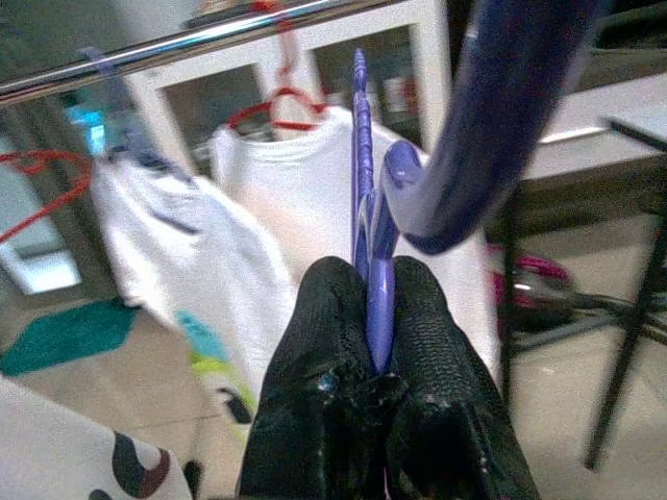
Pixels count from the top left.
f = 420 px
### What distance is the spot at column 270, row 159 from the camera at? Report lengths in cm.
40.2 cm

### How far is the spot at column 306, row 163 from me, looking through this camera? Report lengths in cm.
38.4 cm

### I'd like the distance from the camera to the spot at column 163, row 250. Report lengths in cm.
44.8 cm

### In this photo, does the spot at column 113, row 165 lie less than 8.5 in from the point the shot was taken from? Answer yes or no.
no

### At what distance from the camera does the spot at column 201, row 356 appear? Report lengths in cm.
55.3 cm

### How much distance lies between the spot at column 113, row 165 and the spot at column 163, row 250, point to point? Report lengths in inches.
4.0 in

